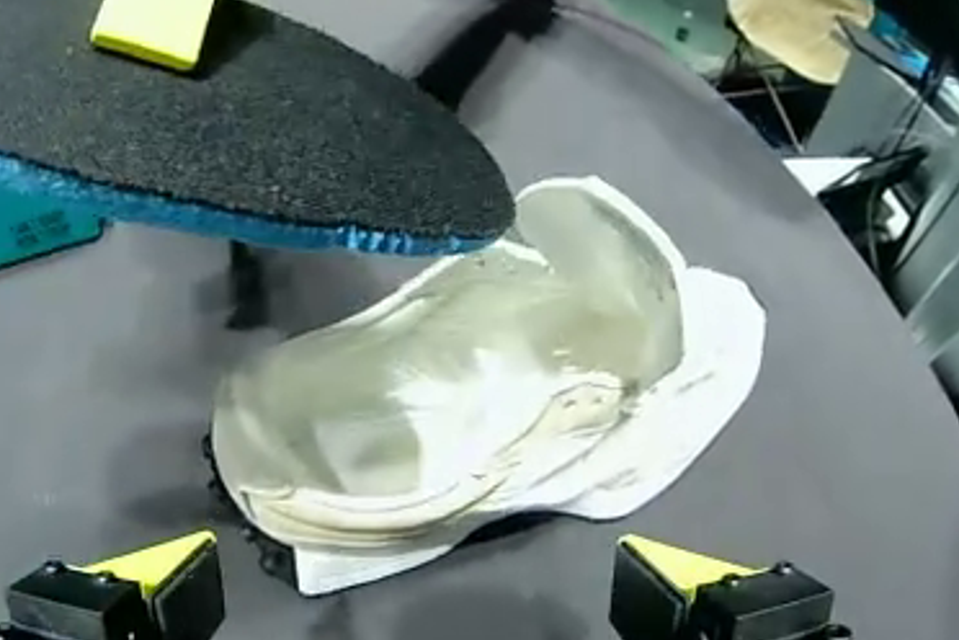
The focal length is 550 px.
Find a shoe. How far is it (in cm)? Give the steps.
Position in the image: (416, 427)
Endpoints: (418, 277), (563, 512)
Span in pixels = √((563 - 418)² + (512 - 277)²) = 276 px
Physical span ≈ 11.1 cm
Depth = focal length · physical span / span in pixels = 550 · 11.1 / 276 = 22.1 cm
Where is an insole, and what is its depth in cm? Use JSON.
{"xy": [313, 117], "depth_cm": 9.6}
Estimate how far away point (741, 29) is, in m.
1.616
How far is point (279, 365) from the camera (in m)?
0.196
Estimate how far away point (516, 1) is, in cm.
60.9
